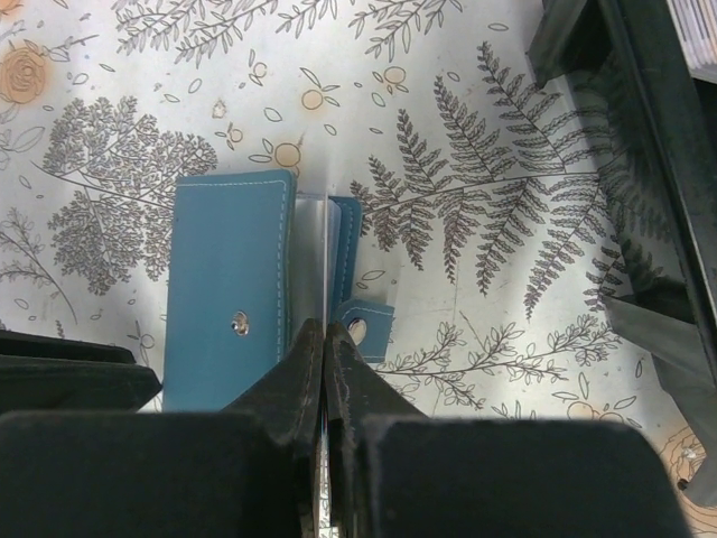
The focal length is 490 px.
1. depth from camera for the spot at pixel (704,433)
Give it in cm. A rough figure will do.
14
2. Compare the depth of the spot at pixel (543,337) and the spot at pixel (643,202); which is closer to the camera?
spot at pixel (643,202)
3. Is the spot at pixel (633,194) nearer to the camera than the spot at pixel (170,240), or the other way round?
spot at pixel (633,194)
4. I'd like to know the distance between the spot at pixel (170,240) and the spot at pixel (643,202). Give it in cm. A rough figure will do.
18
5. What's the z-distance of the spot at pixel (251,25) from the camera (cm)? A rough figure will do.
20
6. Tell me the distance from the viewpoint to the spot at pixel (139,224). Give it in cm. A rough figure will do.
21
7. Calculate the distance from the spot at pixel (633,194) to the spot at pixel (543,337). Give it in cm. A rough figure will do.
6
8. How far does the spot at pixel (704,433) sit from the spot at pixel (139,224) (cm)? A rough figure will do.
22
